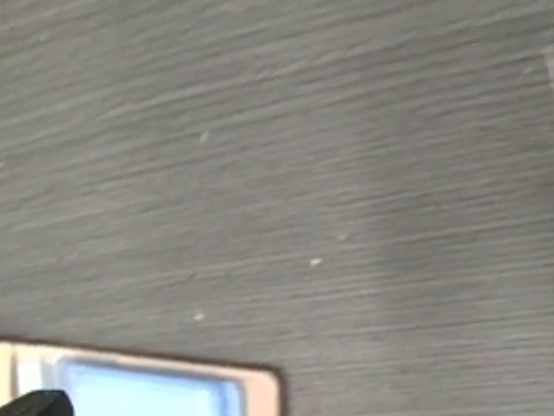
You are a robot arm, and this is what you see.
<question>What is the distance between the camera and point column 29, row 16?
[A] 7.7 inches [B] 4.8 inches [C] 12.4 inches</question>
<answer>[C] 12.4 inches</answer>
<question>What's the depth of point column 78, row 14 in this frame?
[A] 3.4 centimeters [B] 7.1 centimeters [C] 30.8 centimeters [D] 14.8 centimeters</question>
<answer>[C] 30.8 centimeters</answer>
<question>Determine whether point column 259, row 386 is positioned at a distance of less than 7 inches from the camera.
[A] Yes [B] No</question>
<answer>[B] No</answer>
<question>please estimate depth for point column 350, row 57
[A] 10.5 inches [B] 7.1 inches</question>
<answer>[A] 10.5 inches</answer>
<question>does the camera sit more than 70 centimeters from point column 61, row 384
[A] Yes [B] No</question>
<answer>[B] No</answer>
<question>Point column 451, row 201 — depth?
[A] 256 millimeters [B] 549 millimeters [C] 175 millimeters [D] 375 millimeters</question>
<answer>[A] 256 millimeters</answer>
